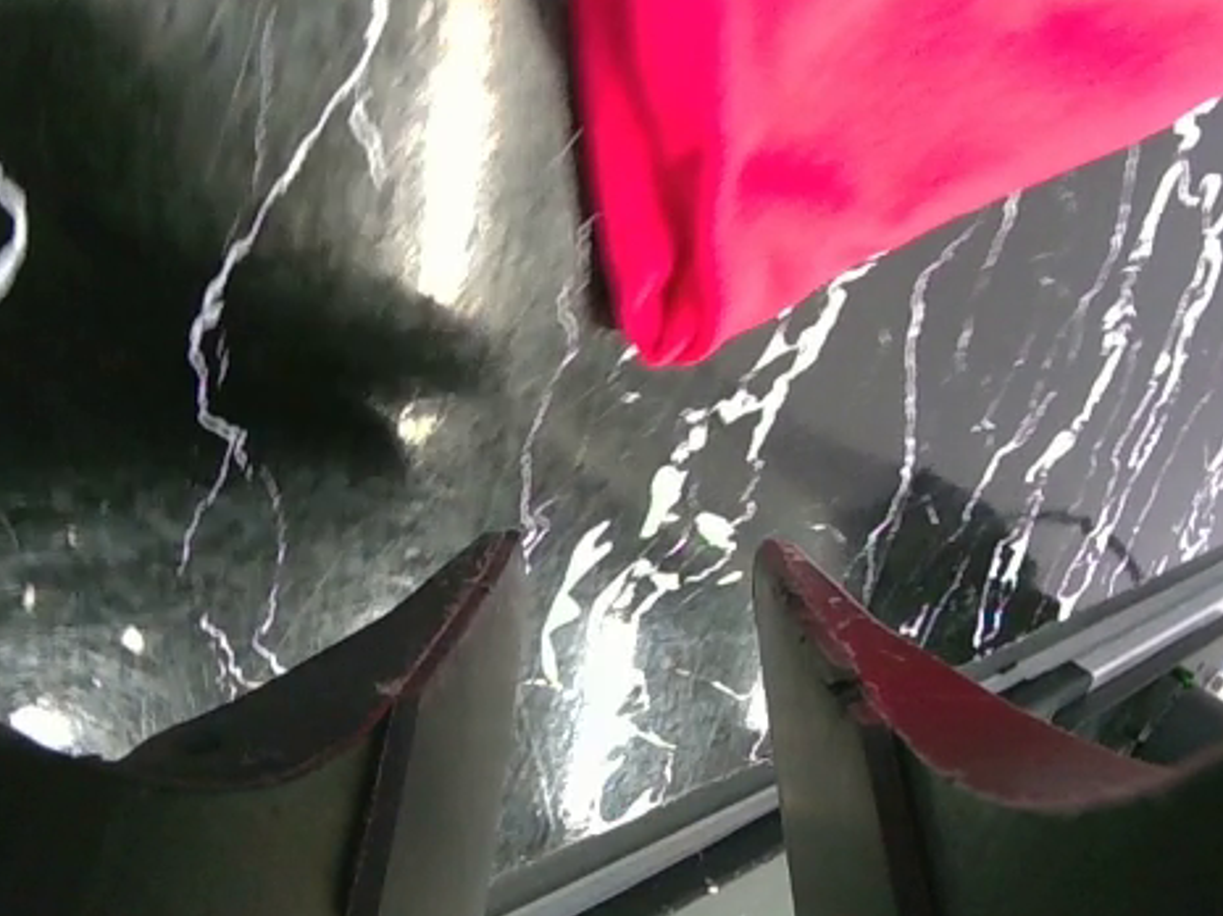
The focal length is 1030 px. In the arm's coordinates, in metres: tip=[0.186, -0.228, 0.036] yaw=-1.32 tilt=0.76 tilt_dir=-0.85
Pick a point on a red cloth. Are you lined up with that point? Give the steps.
Red cloth: at (866, 14)
Going straight down, the gripper lands at: (524, 479)
Error right in the image ~ 0.056 m
Error up in the image ~ 0.069 m
Image right, in the arm's axes = (cos(yaw), sin(yaw)) = (cos(-1.32), sin(-1.32)) = (0.248, -0.969)
Image up, in the arm's axes = (-sin(yaw), cos(yaw)) = (0.969, 0.248)
Move = error right * image right + error up * image up = 0.056 * (0.248, -0.969) + 0.069 * (0.969, 0.248) = (0.081, -0.037) m
Goal = tip + move = (0.186, -0.228) + (0.081, -0.037) = (0.267, -0.265) m
Distance to move = sqrt(0.081**2 + (-0.037)**2) = 0.089 m
Lined up (within 0.02 m)? 0.089 >= 0.02, so no
